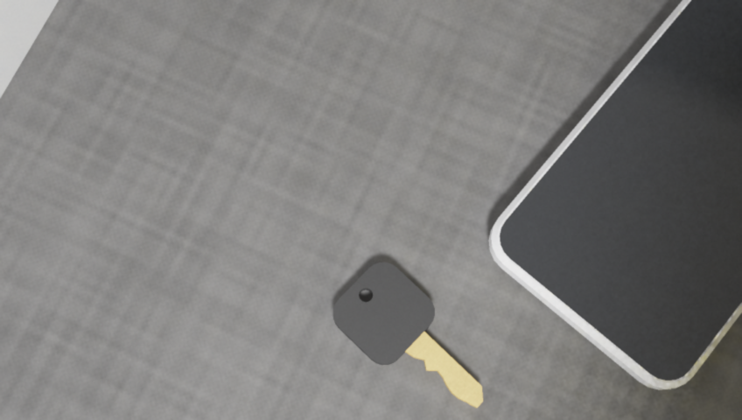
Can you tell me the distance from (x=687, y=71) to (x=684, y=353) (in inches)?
3.29

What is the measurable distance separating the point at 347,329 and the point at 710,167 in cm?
11.4

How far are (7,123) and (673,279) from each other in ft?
0.652

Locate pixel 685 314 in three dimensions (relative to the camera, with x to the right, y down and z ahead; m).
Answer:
(0.088, 0.029, 0.266)

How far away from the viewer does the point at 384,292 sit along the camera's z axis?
0.270m

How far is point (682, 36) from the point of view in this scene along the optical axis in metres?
0.286

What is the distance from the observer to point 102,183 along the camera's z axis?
280mm

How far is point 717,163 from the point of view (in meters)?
0.277

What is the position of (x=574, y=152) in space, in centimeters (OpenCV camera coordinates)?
(5.9, -1.7, 27.7)

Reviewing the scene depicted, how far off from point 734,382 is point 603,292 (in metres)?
0.046

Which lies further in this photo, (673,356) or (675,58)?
(675,58)

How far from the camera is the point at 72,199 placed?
0.279m

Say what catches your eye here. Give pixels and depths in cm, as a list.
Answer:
- key (399, 327): 26.8 cm

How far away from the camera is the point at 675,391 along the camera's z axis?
0.883ft

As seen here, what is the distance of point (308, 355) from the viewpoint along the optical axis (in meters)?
0.270

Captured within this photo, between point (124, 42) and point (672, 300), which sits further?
point (124, 42)

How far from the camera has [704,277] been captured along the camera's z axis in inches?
10.58
